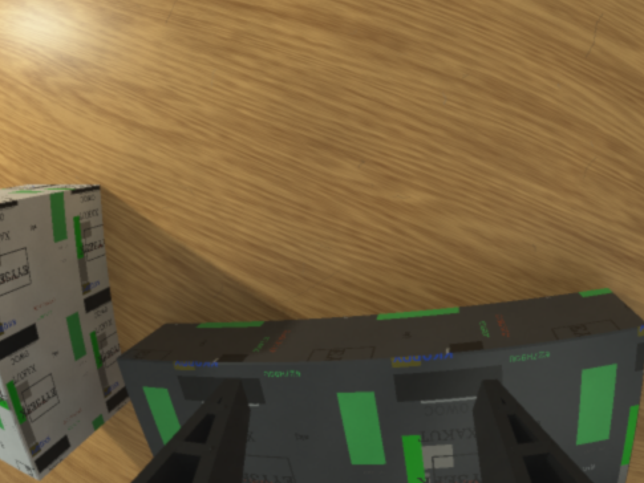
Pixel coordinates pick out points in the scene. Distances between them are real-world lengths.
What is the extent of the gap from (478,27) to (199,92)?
136 millimetres

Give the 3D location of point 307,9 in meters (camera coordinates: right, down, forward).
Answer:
(-0.009, -0.106, 0.187)

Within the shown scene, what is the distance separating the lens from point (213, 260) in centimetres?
22.6

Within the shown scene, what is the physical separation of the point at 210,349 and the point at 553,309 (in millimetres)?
153

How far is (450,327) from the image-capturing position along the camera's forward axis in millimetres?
179

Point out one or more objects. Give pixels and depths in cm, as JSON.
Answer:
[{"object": "box", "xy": [397, 405], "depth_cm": 16.6}]

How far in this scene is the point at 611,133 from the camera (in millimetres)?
165

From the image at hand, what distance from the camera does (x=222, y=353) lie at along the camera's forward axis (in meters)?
0.19

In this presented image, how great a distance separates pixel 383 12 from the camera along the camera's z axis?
179mm

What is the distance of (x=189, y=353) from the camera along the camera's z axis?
195 mm

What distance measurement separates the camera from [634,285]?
177mm

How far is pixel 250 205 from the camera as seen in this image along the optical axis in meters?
0.21

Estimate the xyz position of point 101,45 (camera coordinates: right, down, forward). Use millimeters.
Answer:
(-129, -108, 218)
